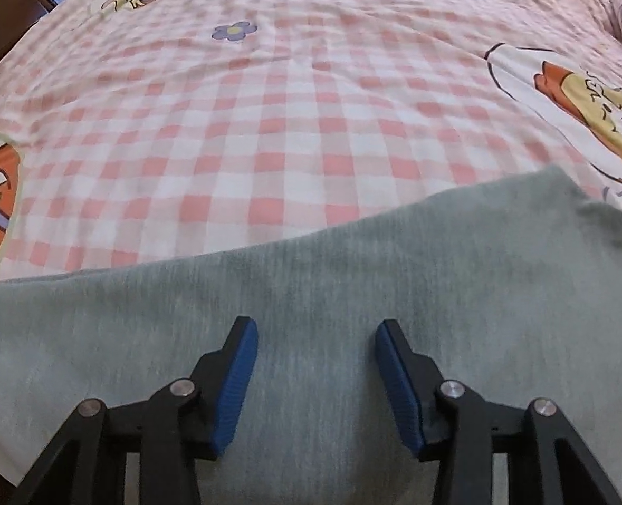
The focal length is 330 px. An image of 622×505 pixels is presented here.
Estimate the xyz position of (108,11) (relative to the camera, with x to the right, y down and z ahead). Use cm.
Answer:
(-36.8, -43.0, 37.1)

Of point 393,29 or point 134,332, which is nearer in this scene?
point 134,332

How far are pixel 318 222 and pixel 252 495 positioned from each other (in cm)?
12.3

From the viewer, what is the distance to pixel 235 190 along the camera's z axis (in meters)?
0.17

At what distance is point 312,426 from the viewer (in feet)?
0.33

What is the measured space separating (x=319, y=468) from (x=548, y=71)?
16.91 inches

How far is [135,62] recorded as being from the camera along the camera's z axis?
0.27 metres

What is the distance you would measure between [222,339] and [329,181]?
0.10 m

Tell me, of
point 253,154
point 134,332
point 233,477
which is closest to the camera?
point 233,477

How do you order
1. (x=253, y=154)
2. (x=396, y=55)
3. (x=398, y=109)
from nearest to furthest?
(x=253, y=154) → (x=398, y=109) → (x=396, y=55)

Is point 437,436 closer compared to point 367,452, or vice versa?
point 437,436

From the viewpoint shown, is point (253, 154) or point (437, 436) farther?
point (253, 154)

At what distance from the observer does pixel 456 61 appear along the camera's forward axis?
253mm

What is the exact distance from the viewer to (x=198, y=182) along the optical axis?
6.73 inches

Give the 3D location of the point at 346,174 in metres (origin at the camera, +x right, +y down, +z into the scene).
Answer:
(0.019, -0.042, 0.170)

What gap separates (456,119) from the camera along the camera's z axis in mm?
199

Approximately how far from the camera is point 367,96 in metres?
0.21

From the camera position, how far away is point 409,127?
0.19 meters

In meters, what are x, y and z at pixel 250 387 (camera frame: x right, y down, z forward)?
(-0.022, 0.049, 0.109)

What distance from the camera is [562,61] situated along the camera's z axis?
27.0 cm

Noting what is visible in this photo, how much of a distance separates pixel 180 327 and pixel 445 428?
0.10 metres

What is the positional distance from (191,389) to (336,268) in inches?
2.90

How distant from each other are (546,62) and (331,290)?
39.9 cm
